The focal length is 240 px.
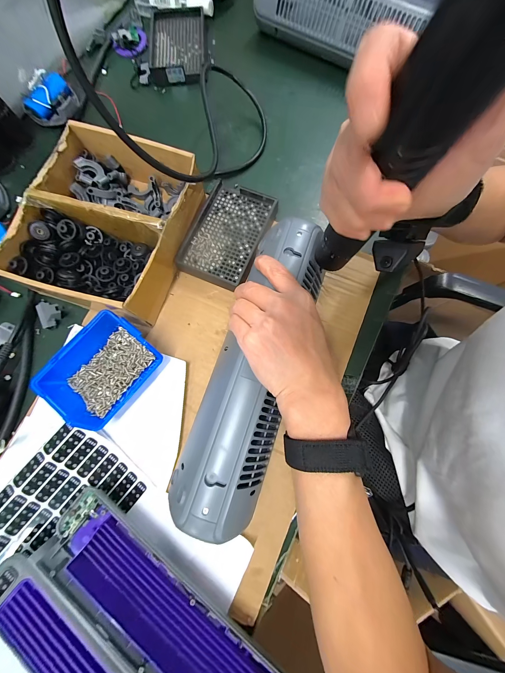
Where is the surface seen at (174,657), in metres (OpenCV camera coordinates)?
(-0.071, 0.292, 0.217)

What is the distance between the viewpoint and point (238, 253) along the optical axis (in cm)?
31.2

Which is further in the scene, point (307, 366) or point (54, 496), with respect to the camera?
point (54, 496)

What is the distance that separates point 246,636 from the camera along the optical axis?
0.732ft

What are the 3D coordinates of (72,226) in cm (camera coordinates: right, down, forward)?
(-22.1, -13.5, 29.5)

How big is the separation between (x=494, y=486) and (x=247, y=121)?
518 mm

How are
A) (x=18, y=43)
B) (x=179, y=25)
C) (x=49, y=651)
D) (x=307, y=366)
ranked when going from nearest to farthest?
(x=307, y=366) → (x=49, y=651) → (x=18, y=43) → (x=179, y=25)

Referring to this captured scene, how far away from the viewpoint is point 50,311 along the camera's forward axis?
30.2cm

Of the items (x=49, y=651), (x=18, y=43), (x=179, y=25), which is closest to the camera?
(x=49, y=651)

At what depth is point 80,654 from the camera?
0.209 meters

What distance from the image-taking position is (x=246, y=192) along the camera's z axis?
326 mm

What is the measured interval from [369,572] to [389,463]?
0.182 metres

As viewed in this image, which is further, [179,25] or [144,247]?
[179,25]

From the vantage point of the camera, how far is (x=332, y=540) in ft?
0.550

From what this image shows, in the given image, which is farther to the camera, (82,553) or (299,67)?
(299,67)

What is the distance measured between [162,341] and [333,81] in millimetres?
500

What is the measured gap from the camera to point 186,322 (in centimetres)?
30.7

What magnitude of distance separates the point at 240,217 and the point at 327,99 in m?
0.270

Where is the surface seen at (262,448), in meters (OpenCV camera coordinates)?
(0.009, 0.103, 0.219)

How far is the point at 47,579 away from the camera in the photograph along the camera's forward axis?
0.225 m

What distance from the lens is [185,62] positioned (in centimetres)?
39.3

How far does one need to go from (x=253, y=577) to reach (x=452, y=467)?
21.9 centimetres

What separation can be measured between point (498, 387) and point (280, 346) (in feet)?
0.543
